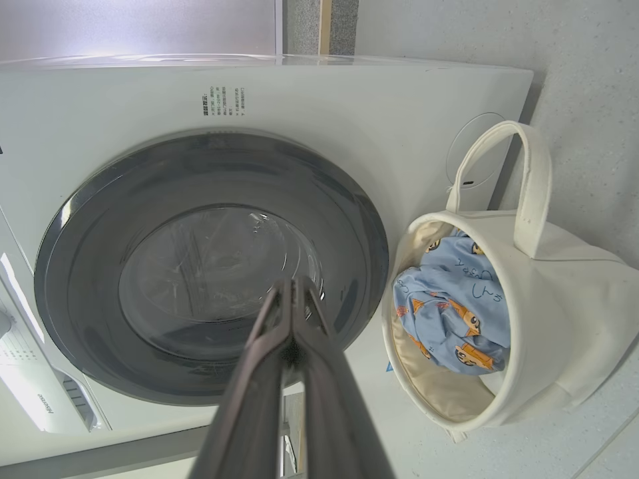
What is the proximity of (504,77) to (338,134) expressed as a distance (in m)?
0.23

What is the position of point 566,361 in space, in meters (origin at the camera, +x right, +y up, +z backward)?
(0.259, -0.129, -0.359)

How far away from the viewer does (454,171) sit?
464 mm

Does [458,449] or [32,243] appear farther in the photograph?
[458,449]

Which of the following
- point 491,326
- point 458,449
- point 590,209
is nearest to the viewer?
point 491,326

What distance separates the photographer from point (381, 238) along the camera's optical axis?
435 mm

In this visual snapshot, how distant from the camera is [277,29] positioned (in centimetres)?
102.2

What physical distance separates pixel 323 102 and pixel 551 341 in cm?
33.7

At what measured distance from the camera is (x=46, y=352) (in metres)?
0.44

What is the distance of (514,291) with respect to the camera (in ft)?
1.03

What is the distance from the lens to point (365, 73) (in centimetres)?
36.3

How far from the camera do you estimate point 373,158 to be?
416 mm

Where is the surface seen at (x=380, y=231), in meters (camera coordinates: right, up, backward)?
(0.076, 0.009, -0.429)

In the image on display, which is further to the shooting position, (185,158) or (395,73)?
(395,73)

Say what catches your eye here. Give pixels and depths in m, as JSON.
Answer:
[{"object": "basket", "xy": [562, 320], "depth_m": 0.335}, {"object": "door", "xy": [209, 265], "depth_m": 0.456}]

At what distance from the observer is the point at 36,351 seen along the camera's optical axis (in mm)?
435

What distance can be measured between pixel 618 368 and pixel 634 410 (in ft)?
0.16

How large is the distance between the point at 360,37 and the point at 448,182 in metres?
0.63
